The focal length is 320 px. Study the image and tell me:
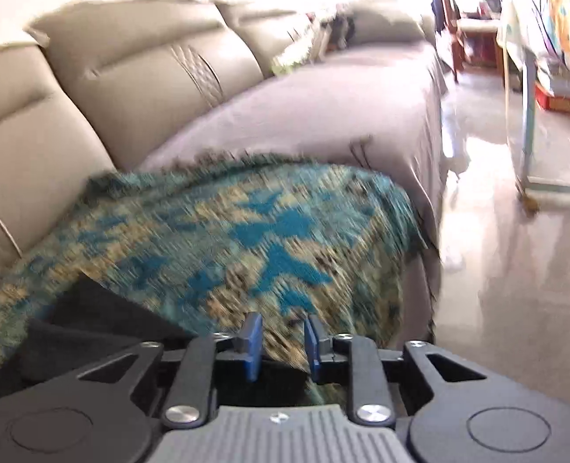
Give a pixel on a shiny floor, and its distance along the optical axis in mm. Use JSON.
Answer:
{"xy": [524, 277], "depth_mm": 607}

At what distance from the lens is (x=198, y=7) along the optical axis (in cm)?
87.1

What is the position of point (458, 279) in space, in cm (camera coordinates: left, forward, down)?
(-39.7, 67.2, 10.7)

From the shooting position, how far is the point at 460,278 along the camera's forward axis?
67.0 cm

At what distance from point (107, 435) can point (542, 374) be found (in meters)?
0.67

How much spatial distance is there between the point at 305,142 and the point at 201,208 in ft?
0.66

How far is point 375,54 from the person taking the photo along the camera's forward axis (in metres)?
0.93

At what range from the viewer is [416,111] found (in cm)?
53.6

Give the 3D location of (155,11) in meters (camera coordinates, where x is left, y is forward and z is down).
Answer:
(0.369, 0.739, -0.641)

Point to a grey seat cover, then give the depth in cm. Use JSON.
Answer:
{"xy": [327, 106], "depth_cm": 56.6}

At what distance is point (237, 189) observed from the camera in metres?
0.38

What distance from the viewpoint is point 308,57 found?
112.2 cm

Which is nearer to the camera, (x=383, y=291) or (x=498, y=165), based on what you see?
(x=383, y=291)

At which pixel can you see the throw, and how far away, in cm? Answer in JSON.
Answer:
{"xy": [239, 242], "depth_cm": 28.2}

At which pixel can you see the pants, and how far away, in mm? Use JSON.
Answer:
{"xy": [98, 325], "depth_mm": 212}

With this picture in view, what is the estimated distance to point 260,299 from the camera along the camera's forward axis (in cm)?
22.6

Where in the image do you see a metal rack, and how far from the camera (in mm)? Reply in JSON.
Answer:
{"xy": [529, 122], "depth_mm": 698}

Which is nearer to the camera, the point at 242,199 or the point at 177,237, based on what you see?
the point at 177,237

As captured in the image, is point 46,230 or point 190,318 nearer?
point 190,318

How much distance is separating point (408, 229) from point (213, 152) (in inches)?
13.98

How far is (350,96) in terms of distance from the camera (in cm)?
58.3

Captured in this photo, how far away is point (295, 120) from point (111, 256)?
0.38 metres
